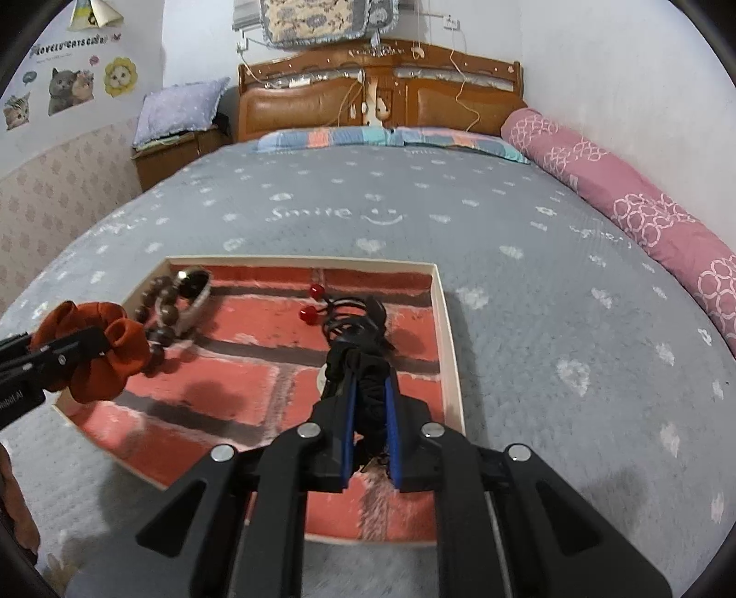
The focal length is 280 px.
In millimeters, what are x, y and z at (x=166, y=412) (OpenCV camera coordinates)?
(-161, 87, 170)

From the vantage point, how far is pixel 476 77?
1.23 m

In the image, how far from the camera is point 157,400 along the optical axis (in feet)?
0.58

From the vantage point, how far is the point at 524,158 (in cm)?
103.8

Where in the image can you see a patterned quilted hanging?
(326,20)

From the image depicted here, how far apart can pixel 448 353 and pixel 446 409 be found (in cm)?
4.0

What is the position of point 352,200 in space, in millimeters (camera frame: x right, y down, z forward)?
(-32, -194, 519)

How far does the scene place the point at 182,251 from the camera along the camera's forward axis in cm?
37.6

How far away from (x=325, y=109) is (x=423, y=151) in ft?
2.35

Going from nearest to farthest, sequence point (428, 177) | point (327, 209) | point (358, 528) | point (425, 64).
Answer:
point (358, 528)
point (327, 209)
point (428, 177)
point (425, 64)

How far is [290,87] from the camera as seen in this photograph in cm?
128.9

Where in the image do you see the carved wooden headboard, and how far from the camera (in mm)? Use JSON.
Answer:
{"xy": [381, 94], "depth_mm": 1287}

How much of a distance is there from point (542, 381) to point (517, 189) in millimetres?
644

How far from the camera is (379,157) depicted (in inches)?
34.80

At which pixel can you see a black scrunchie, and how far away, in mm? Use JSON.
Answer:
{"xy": [368, 391], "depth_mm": 109}

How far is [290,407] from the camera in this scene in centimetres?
18.6

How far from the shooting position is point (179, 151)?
4.016 ft

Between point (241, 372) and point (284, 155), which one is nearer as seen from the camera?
point (241, 372)

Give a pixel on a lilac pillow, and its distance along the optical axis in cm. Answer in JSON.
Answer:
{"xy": [182, 110], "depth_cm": 112.4}

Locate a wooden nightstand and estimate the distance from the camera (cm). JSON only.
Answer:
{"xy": [177, 153], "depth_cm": 123.3}

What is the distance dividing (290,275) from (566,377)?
0.947 feet

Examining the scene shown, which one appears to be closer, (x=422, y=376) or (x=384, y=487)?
(x=384, y=487)
